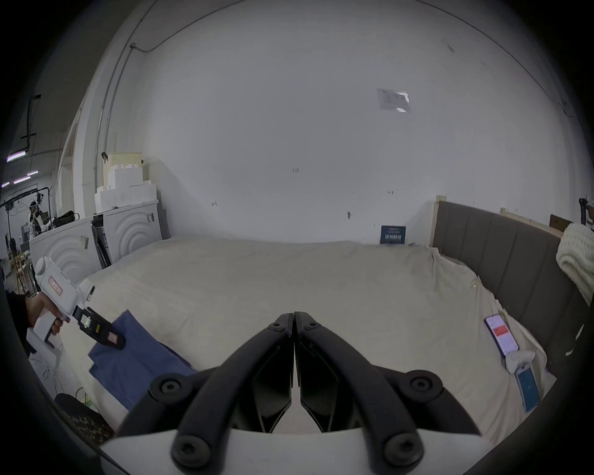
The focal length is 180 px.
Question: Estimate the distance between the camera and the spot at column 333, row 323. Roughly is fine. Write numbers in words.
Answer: Forty-three centimetres

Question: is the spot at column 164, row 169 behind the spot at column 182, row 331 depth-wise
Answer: Yes

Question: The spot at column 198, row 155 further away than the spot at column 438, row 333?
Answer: Yes

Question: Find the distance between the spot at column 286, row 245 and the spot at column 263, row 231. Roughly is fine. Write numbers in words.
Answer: Twenty-five centimetres

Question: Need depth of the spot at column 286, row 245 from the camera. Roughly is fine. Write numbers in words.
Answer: One hundred eight centimetres

